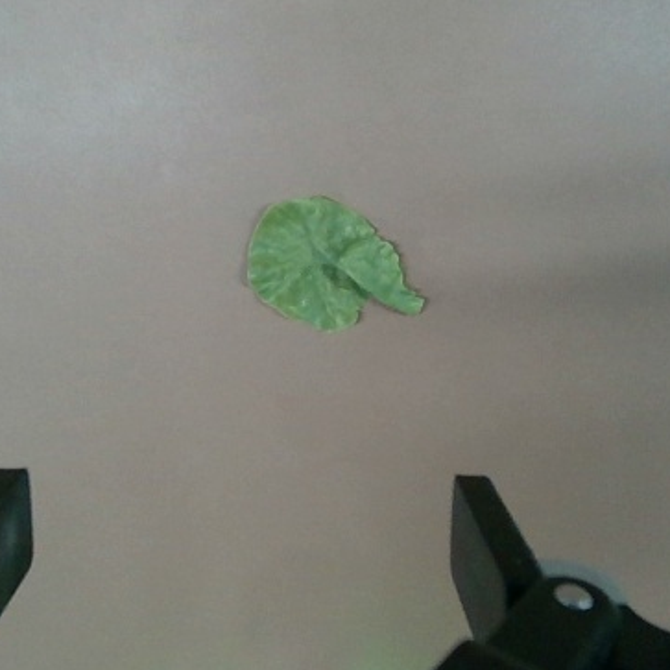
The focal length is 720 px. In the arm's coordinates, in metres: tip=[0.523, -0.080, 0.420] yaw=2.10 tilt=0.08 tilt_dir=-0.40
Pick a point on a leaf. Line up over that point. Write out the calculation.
Leaf: at (322, 259)
Spot straight below the gripper: (307, 248)
Error right in the picture ≈ 0.012 m
Error up in the picture ≈ -0.008 m
Picture right, in the arm's axes = (cos(yaw), sin(yaw)) = (cos(2.10), sin(2.10)) = (-0.505, 0.863)
Picture up, in the arm's axes = (-sin(yaw), cos(yaw)) = (-0.863, -0.505)
Move = error right × picture right + error up × picture up = 0.012 × (-0.505, 0.863) + (-0.008) × (-0.863, -0.505) = (0.001, 0.014) m
Goal = tip + move = (0.523, -0.080) + (0.001, 0.014) = (0.524, -0.066) m
Distance to move = √(0.001² + 0.014²) = 0.014 m
Already lined up (within 0.02 m)? 0.014 < 0.02, so yes
